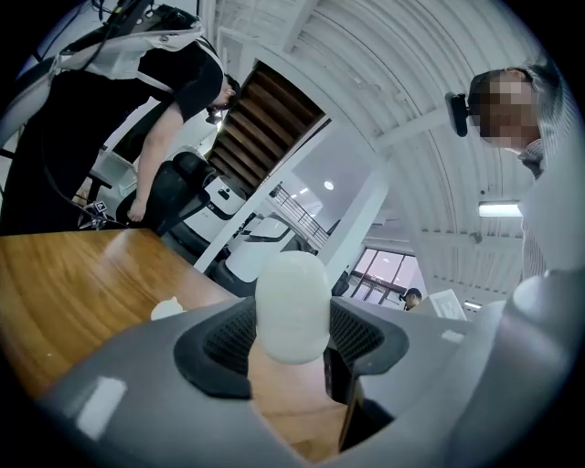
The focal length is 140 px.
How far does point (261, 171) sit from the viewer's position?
95.70 inches

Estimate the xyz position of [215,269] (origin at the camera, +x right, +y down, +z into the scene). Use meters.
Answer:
(-0.819, 0.401, 1.351)

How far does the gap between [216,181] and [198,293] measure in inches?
66.32

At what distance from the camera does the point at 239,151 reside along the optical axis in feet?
7.433

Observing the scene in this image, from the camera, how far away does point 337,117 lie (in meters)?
1.305

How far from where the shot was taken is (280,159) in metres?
2.083

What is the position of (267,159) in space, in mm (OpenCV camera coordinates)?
(-419, -1287, 2248)

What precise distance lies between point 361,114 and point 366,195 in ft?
3.286

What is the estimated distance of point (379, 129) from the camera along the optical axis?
132.3 cm

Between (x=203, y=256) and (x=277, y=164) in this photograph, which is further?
(x=277, y=164)

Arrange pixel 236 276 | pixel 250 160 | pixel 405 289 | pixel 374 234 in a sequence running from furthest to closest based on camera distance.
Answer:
1. pixel 374 234
2. pixel 405 289
3. pixel 250 160
4. pixel 236 276

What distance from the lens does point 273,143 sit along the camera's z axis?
202.4 cm

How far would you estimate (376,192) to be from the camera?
138.0cm

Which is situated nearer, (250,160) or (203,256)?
(203,256)

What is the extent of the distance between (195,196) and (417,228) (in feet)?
9.905

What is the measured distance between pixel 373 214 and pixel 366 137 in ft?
3.061

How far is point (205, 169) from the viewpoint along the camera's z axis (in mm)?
729
